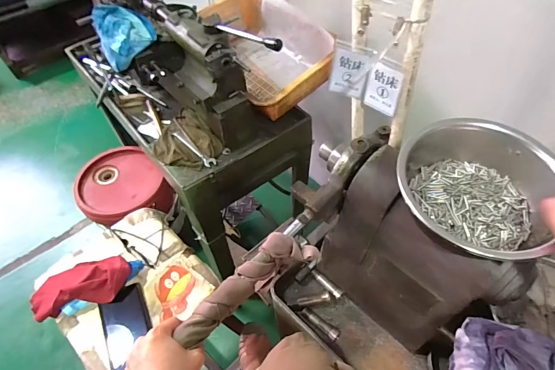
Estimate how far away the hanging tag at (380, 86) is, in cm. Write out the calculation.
Edges: (390, 67), (376, 110)
True size ≈ 7.8 cm
Size in pixels = √((390 - 376)² + (110 - 67)²) = 45 px
Focal length ≈ 350 px
Depth = focal length · true size / size in pixels = 350 · 7.8 / 45 = 60.7 cm
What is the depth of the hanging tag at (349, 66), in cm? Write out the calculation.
Edges: (350, 44), (335, 92)
True size ≈ 8.9 cm
Size in pixels = √((350 - 335)² + (92 - 44)²) = 50 px
Depth = focal length · true size / size in pixels = 350 · 8.9 / 50 = 62.3 cm
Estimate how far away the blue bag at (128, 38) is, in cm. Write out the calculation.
Edges: (93, 7), (139, 53)
True size ≈ 14.1 cm
Size in pixels = √((139 - 93)² + (53 - 7)²) = 65 px
Depth = focal length · true size / size in pixels = 350 · 14.1 / 65 = 75.9 cm
